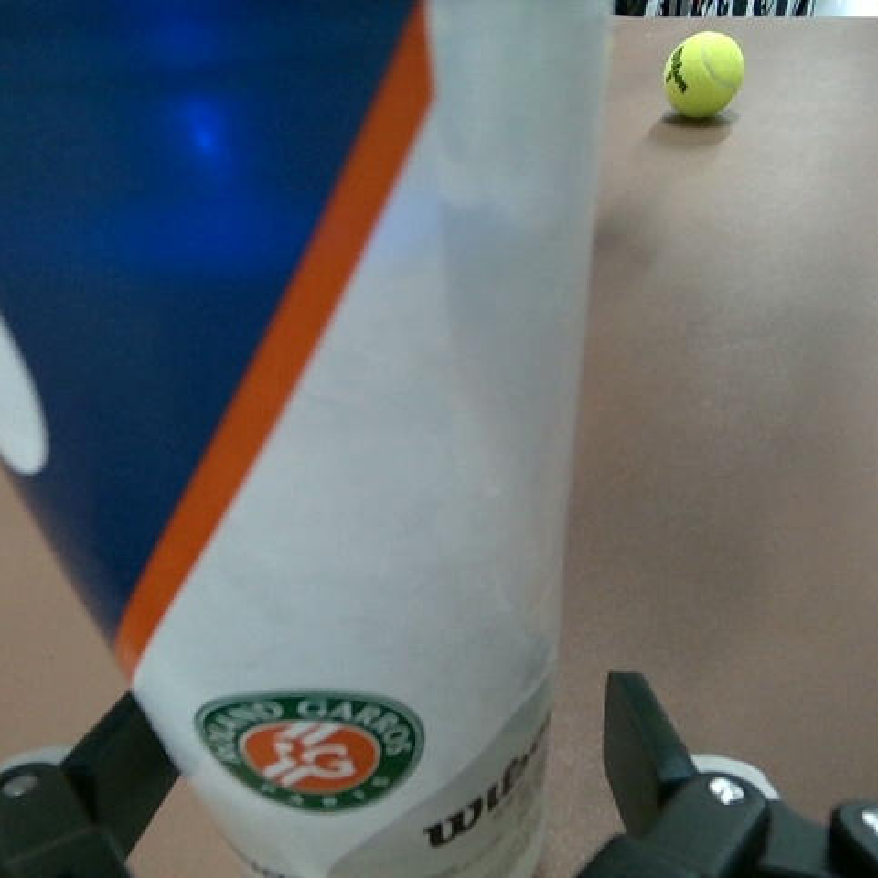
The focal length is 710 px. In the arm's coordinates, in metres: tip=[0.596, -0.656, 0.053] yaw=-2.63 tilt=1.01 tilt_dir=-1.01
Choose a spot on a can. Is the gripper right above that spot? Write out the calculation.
Can: pixel (346, 441)
Where the gripper would land: (423, 819)
Error right in the image ~ 0.009 m, ignoring height (the point only appears left of the landing spot because of the viewpoint)
Error up in the image ~ -0.031 m, ignoring height (the point only appears above the landing spot because of the viewpoint)
Image right, in the arm's axes = (cos(yaw), sin(yaw)) = (cos(-2.63), sin(-2.63)) = (-0.872, -0.490)
Image up, in the arm's axes = (-sin(yaw), cos(yaw)) = (0.490, -0.872)
Move = error right * image right + error up * image up = 0.009 * (-0.872, -0.490) + (-0.031) * (0.490, -0.872) = (-0.023, 0.023) m
Target = tip + move = (0.596, -0.656) + (-0.023, 0.023) = (0.573, -0.633) m
Length of the move = sqrt((-0.023)**2 + 0.023**2) = 0.033 m
Lined up (within 0.02 m)? 0.033 >= 0.02, so no
